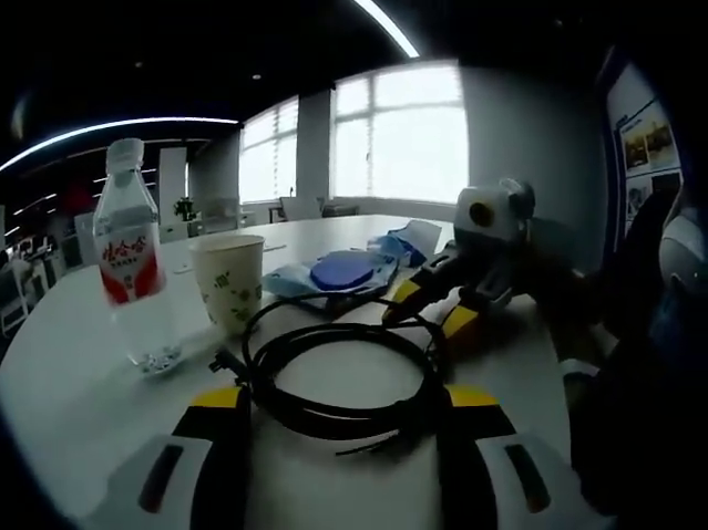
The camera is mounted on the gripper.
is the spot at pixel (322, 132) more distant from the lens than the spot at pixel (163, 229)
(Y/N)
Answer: Y
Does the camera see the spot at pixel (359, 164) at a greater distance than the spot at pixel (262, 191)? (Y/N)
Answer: N
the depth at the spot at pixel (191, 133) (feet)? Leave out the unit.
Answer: 13
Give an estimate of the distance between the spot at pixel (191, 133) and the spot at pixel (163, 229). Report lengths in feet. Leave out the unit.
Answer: 12
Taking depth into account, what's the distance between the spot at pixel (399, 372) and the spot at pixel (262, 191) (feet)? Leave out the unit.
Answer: 15
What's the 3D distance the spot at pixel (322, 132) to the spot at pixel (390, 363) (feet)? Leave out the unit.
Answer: 11
